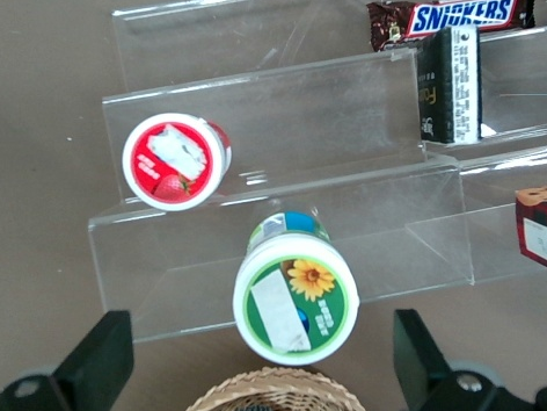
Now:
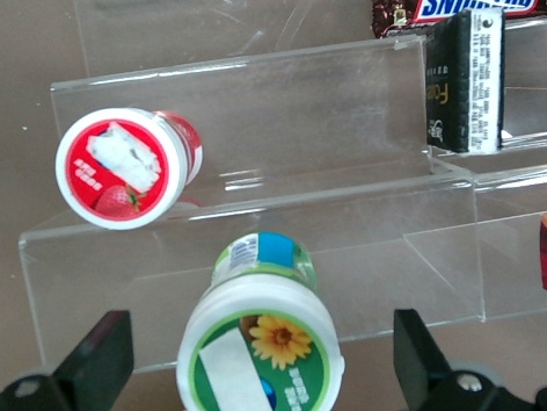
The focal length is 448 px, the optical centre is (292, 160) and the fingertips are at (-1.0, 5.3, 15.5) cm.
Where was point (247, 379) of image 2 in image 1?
[287, 309]
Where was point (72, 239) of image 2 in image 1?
[132, 222]
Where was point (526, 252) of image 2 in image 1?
[507, 226]
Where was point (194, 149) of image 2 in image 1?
[225, 148]
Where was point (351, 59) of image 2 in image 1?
[354, 70]
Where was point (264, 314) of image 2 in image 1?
[298, 259]
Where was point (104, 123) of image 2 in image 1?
[161, 125]
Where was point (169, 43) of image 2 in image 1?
[196, 61]
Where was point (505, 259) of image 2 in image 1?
[490, 233]
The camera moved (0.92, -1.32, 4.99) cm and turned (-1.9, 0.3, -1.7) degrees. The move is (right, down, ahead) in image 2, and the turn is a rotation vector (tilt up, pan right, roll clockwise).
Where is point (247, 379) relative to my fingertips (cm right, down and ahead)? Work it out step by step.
In image 1: (287, 309)
Lens distortion: small
Corrected for the turn = (287, 309) rotated by (1.9, -0.3, 1.7) degrees = (281, 292)
Shift in y = 292 - 379 = -87 px
Pixels from centre = 292 - 160 = 132 px
Depth = (focal length * move down - pixels from centre * move ahead) / shift = (448 * (-1.32) - 132 * 4.99) / (-87) = (-591.36 - 658.68) / (-87) = -1250.04 / (-87) = 14.4 cm
Right of the camera = (x - centre x) * depth / focal length = (247 - 292) * 14.4 / 448 = -1.4 cm
Down from the camera = (y - centre y) * depth / focal length = (379 - 160) * 14.4 / 448 = 7.0 cm
From the fingertips = (right, down, depth) - fingertips = (-1.4, 7.0, 14.4) - (-1.0, 5.3, 15.5) = (-0.4, 1.7, -1.1) cm
Between the fingers? maybe
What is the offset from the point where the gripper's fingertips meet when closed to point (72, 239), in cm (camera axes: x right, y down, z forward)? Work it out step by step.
In image 1: (132, 222)
Lens distortion: small
Corrected for the turn = (132, 222) rotated by (1.9, -0.3, 1.7) degrees = (128, 202)
Shift in x = 128 - 72 = 56 px
Pixels from centre = 128 - 292 = -164 px
Depth = (focal length * move right - pixels from centre * move ahead) / shift = (448 * 0.92 - (-164) * 4.99) / 56 = (412.16 - (-818.36)) / 56 = 1230.52 / 56 = 22.0 cm
Right of the camera = (x - centre x) * depth / focal length = (72 - 292) * 22.0 / 448 = -10.8 cm
Down from the camera = (y - centre y) * depth / focal length = (239 - 160) * 22.0 / 448 = 3.9 cm
From the fingertips = (right, down, depth) - fingertips = (-10.8, 3.9, 22.0) - (-1.0, 5.3, 15.5) = (-9.8, -1.4, 6.5) cm
Between the fingers? no
